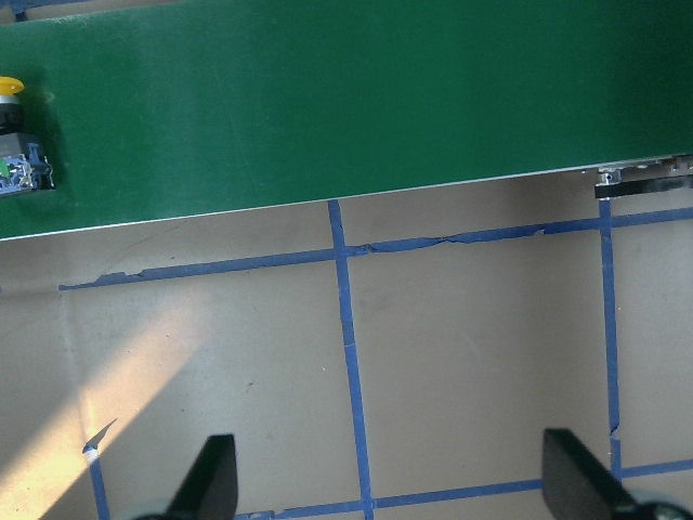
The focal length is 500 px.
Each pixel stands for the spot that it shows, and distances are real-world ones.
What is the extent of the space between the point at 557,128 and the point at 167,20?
28.5cm

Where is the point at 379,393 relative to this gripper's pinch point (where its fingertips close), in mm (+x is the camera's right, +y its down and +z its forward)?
(16, 64, 298)

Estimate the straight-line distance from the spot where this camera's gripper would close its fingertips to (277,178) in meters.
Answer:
0.240

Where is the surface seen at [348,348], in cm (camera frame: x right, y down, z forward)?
(-0.1, 7.9, 45.3)

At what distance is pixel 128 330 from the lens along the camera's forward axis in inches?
17.60

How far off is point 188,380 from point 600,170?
15.36 inches

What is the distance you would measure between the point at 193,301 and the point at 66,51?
21.5 cm

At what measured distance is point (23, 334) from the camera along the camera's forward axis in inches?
17.53

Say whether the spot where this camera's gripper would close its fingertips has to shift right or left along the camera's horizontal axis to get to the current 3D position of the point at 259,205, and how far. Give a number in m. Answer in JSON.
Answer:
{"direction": "left", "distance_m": 0.076}

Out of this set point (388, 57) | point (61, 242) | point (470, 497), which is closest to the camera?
point (388, 57)

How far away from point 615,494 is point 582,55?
1.093 feet

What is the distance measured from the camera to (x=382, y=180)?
0.361m

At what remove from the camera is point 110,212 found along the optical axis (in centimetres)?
36.4

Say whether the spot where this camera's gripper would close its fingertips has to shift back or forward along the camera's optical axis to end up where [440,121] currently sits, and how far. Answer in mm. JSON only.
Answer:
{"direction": "forward", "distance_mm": 198}

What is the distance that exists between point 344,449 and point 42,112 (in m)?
0.368

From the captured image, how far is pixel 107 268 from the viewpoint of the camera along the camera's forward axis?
0.440 m

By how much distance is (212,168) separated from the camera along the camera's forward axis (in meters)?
0.360

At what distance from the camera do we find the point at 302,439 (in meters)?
0.462

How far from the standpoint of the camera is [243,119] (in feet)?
1.173

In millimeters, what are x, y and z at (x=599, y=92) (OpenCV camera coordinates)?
(179, -120, 359)

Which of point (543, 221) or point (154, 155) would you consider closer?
point (154, 155)

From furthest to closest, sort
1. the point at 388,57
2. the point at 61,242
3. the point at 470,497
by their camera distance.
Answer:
1. the point at 470,497
2. the point at 61,242
3. the point at 388,57

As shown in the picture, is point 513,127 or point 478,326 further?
point 478,326

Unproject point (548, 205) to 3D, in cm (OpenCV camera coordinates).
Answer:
(17.5, -4.8, 44.1)

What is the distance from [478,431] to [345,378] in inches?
5.20

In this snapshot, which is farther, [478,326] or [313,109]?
[478,326]

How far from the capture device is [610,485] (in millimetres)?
112
